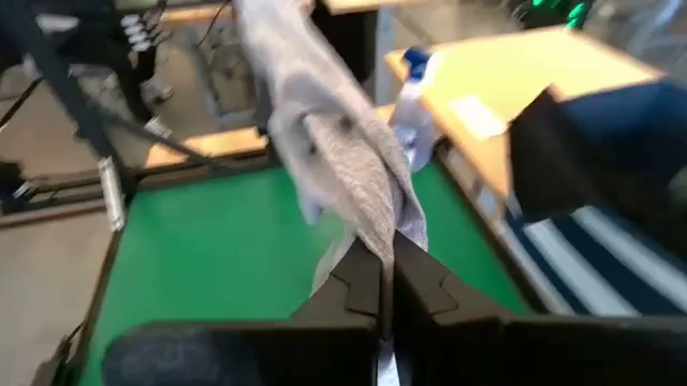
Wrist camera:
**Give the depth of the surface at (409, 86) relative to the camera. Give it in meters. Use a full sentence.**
Measured from the camera, the surface at (409, 86) is 0.723 meters away.

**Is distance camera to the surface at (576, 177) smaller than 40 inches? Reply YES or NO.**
YES

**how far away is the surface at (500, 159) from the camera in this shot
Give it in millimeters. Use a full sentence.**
The surface at (500, 159) has a depth from the camera of 825 millimeters.

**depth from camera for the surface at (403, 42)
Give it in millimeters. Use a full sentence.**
From the viewpoint of this photo, the surface at (403, 42) is 3273 millimeters away.

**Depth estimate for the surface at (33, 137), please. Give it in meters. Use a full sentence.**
The surface at (33, 137) is at a depth of 2.501 meters.

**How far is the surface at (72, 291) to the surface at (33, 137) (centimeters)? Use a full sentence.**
The direct distance between the surface at (72, 291) and the surface at (33, 137) works out to 162.2 centimeters.

